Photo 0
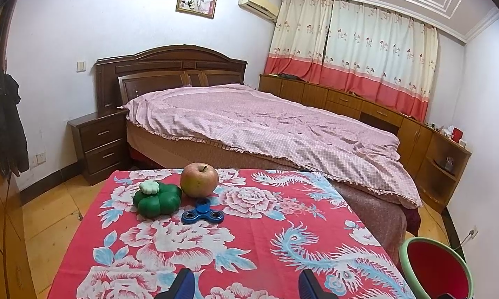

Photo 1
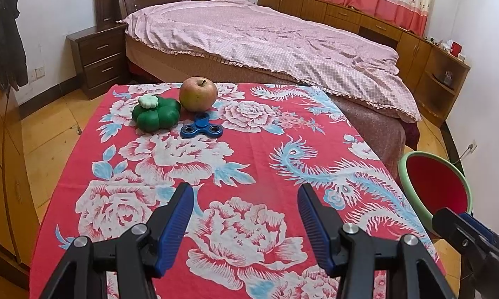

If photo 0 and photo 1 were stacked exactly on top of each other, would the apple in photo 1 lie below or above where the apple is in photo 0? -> above
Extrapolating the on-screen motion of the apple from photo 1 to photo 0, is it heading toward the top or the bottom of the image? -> the bottom
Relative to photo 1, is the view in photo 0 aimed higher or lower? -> higher
